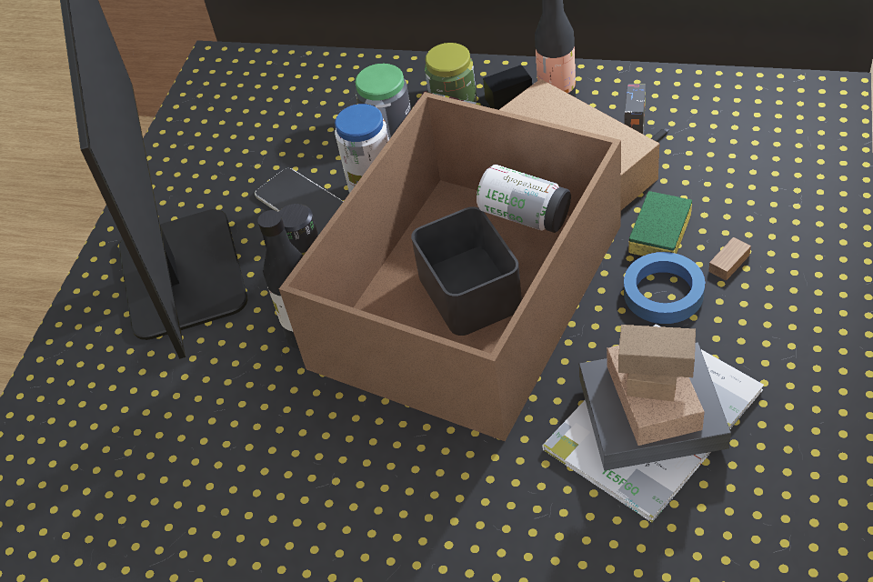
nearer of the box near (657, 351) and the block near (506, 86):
the box
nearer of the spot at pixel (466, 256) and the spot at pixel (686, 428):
the spot at pixel (686, 428)
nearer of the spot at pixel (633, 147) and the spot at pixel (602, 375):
the spot at pixel (602, 375)
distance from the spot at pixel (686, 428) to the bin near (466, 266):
0.4 meters
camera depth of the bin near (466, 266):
1.7 meters
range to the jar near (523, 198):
1.6 meters
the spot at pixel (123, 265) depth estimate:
1.7 meters
